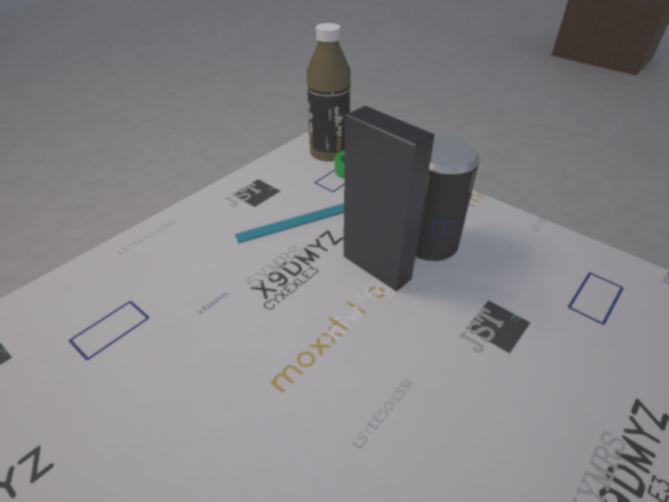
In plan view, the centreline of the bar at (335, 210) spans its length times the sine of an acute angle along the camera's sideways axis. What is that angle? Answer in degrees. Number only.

65

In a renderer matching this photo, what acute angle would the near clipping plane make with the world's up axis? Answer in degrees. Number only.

42

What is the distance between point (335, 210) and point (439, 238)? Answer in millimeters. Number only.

146

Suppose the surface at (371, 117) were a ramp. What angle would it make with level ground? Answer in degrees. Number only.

0

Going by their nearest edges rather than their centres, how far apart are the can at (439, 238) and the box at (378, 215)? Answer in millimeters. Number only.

26

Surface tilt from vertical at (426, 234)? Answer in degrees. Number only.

0

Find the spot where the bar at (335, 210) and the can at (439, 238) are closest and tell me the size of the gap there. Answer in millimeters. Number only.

65

